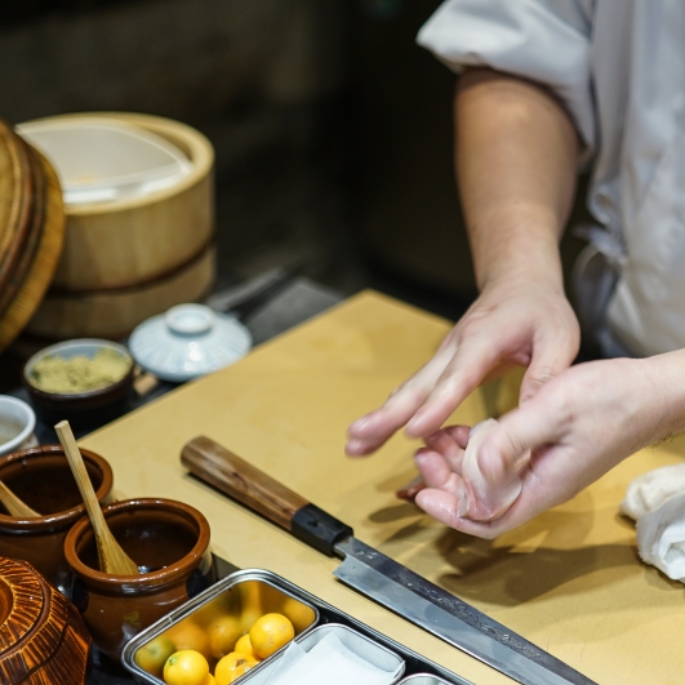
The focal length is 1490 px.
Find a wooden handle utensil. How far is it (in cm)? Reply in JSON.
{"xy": [93, 510], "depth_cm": 100.6}
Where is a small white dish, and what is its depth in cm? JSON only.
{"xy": [188, 342], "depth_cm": 131.1}
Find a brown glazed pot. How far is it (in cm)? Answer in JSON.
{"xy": [154, 552], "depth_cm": 106.4}
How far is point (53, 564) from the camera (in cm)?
103.7
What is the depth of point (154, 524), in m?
1.058
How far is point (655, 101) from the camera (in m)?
1.233
